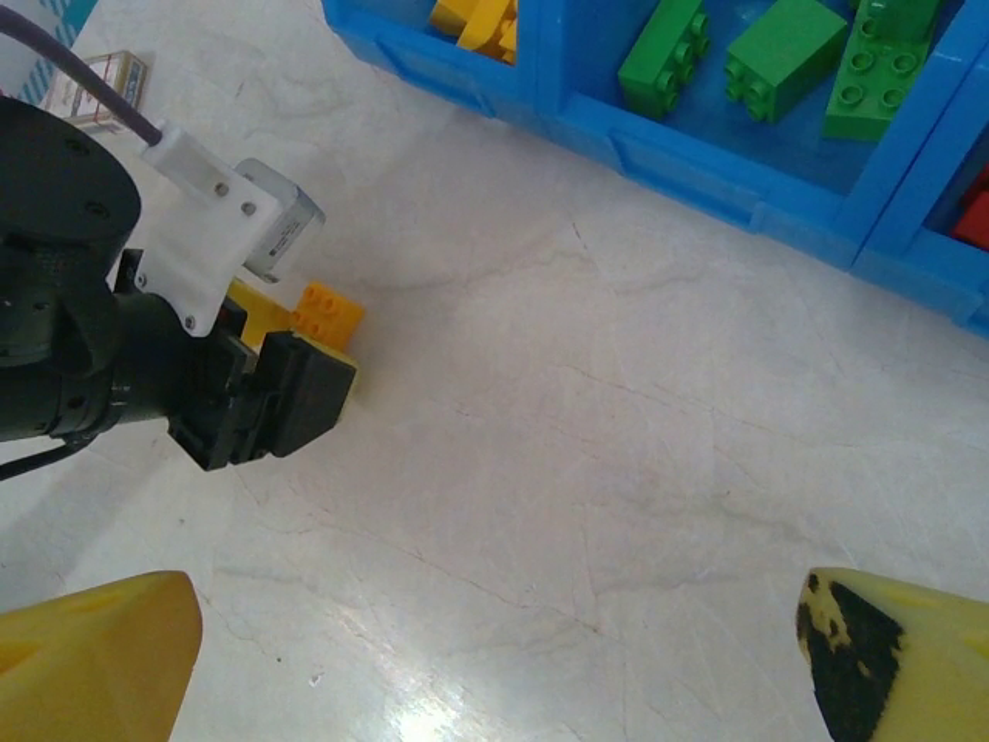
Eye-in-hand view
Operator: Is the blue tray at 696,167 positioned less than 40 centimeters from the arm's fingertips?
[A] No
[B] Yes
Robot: [B] Yes
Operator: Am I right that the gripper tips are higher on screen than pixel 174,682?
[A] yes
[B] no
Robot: [A] yes
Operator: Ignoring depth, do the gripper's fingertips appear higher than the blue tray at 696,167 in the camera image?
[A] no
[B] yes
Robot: [A] no
